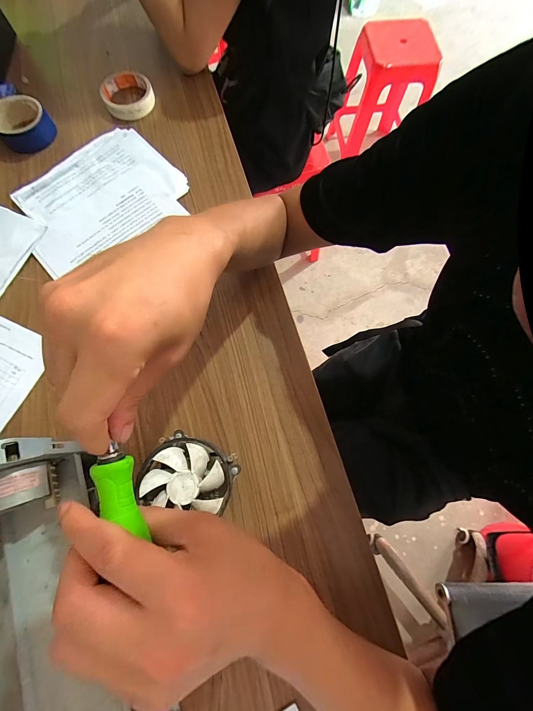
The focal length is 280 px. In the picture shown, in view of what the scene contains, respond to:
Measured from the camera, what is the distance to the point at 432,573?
90.4 cm

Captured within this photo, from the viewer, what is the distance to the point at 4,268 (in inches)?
16.25

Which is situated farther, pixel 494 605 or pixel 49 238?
pixel 494 605

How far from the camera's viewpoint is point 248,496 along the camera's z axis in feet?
1.12

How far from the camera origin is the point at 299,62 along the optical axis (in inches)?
22.99

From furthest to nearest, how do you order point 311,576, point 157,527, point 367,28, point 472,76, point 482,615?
point 367,28 → point 482,615 → point 311,576 → point 472,76 → point 157,527

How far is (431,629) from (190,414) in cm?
109.0

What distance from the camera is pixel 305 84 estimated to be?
0.63 m

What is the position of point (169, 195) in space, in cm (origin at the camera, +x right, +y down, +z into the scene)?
(-15.5, -25.5, 45.4)

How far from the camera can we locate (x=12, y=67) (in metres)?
0.51

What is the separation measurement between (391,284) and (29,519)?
1305mm

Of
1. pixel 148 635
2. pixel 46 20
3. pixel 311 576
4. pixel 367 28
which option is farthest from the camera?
pixel 367 28

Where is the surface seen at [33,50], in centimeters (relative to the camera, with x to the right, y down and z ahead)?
(-43.7, -57.2, 53.5)

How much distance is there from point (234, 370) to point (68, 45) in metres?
0.71

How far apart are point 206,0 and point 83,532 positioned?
0.68m

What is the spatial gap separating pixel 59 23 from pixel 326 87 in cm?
53.7

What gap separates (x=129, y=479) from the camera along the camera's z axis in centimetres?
16.6

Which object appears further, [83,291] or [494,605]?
[494,605]

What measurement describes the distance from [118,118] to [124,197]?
17.7cm

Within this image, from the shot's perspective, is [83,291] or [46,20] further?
[46,20]

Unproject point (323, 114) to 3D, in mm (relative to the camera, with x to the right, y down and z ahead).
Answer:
(142, -593, 702)

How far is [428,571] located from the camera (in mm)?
907

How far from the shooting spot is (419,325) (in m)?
0.48
